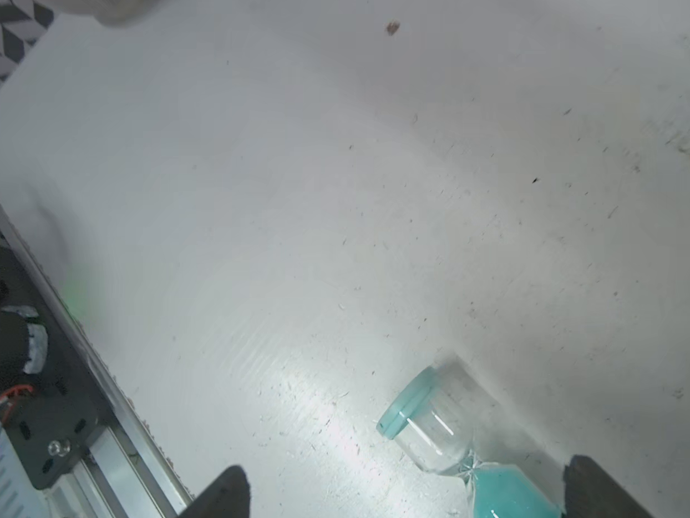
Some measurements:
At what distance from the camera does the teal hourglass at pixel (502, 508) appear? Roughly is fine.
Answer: It's 7 inches away.
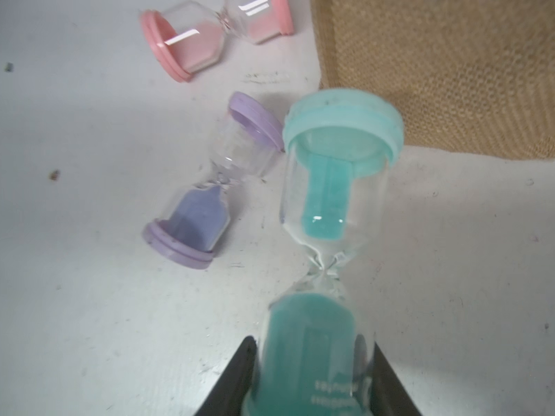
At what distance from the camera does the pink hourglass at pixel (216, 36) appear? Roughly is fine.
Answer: It's 7 inches away.
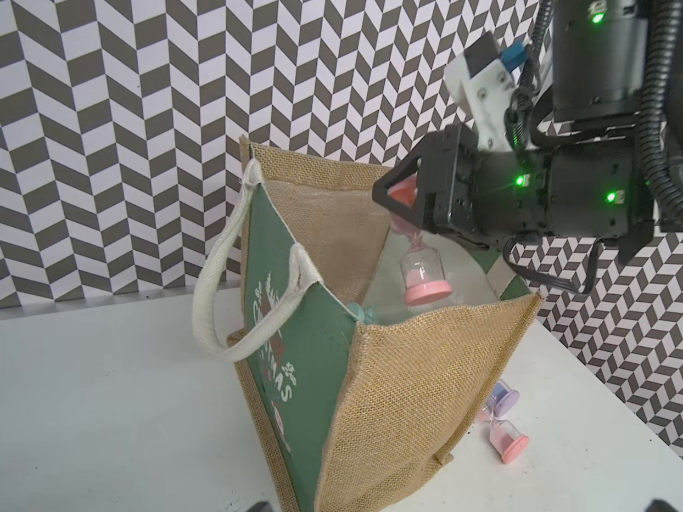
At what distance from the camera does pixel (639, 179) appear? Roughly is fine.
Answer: It's 7 inches away.
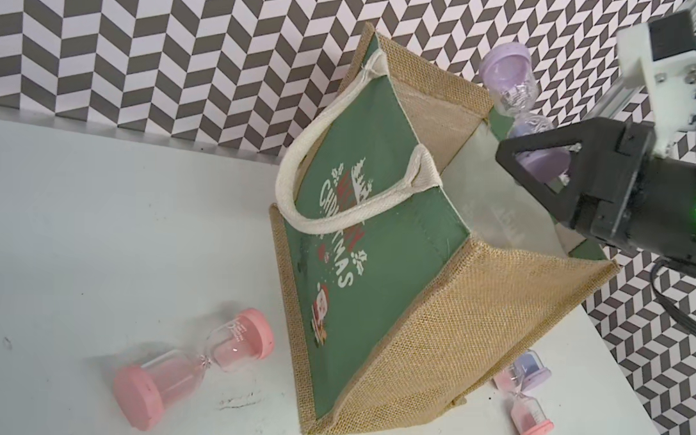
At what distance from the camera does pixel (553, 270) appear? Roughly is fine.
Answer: It's 11 inches away.
